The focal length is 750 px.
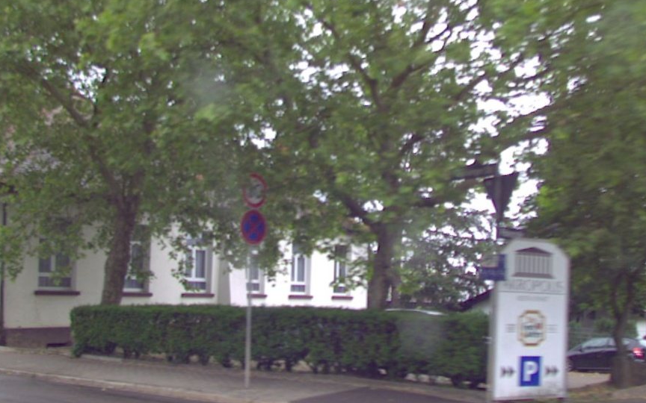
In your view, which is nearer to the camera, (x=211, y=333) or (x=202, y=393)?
(x=202, y=393)

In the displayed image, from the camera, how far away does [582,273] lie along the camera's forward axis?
44.6 feet

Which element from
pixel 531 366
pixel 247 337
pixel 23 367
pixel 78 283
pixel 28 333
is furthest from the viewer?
pixel 78 283

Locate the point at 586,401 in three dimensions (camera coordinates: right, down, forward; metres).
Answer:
(4.42, 3.28, 12.34)

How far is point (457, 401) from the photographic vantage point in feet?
37.7

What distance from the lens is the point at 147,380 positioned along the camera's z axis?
47.8ft

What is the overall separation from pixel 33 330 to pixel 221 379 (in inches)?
452

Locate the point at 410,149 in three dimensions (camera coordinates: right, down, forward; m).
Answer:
(1.27, -0.71, 10.95)

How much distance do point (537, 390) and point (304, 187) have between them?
4813 millimetres

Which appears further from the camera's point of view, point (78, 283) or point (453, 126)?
point (78, 283)

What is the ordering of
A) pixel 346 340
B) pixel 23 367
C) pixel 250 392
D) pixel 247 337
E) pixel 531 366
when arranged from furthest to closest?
1. pixel 23 367
2. pixel 247 337
3. pixel 346 340
4. pixel 250 392
5. pixel 531 366

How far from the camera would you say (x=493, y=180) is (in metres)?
11.6

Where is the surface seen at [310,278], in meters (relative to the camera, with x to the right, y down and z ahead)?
(-0.58, 3.45, 33.84)

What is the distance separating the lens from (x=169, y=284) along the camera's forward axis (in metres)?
27.6

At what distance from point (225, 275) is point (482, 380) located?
1880 cm

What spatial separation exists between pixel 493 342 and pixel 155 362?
33.8ft

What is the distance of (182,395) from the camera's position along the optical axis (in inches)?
488

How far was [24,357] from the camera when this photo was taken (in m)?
20.5

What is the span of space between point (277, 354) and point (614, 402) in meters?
6.21

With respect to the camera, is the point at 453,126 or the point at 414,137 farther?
the point at 414,137

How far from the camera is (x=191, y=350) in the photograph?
1584cm

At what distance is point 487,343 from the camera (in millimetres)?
11682

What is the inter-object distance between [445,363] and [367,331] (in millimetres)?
1901
